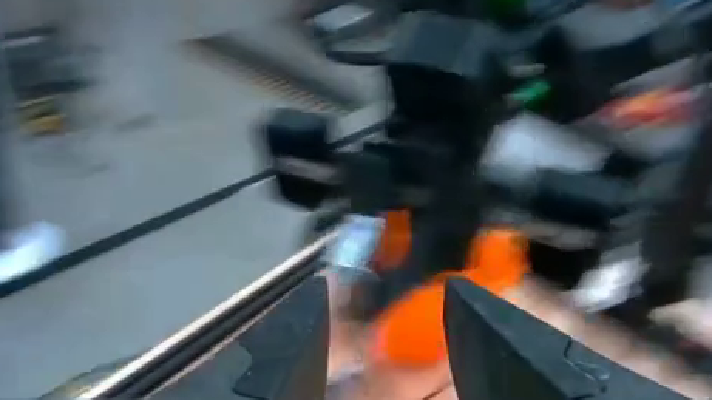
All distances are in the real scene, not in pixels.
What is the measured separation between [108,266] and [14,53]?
2076mm

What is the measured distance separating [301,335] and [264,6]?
5.38 m

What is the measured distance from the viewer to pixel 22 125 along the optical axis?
241.9 centimetres

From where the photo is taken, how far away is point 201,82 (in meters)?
3.28

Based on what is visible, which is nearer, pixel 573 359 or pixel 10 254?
pixel 573 359

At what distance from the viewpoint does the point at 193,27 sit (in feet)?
13.51

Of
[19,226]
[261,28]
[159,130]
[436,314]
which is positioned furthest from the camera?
[261,28]

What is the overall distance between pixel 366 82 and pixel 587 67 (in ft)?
12.07

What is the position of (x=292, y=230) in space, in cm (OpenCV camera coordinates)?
(-27.3, 13.3, 213.9)

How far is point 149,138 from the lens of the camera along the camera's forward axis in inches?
100.91

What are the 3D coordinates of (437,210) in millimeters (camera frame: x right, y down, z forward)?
(40, 5, 249)

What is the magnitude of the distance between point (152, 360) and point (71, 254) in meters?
1.53

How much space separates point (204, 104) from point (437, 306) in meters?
2.79

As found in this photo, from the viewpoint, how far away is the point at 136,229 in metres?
1.95

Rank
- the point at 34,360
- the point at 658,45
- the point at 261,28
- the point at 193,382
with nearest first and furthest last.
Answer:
1. the point at 193,382
2. the point at 658,45
3. the point at 34,360
4. the point at 261,28

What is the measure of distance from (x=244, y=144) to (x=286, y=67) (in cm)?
131.8

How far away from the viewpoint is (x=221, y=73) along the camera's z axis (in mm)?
3471

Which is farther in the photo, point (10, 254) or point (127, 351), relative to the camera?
point (10, 254)

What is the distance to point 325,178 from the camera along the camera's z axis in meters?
0.30

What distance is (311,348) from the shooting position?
0.08 meters

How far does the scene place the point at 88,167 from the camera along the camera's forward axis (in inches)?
88.47

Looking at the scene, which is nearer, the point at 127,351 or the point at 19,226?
the point at 127,351

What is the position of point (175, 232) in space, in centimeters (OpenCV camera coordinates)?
(-72.5, 13.0, 198.2)
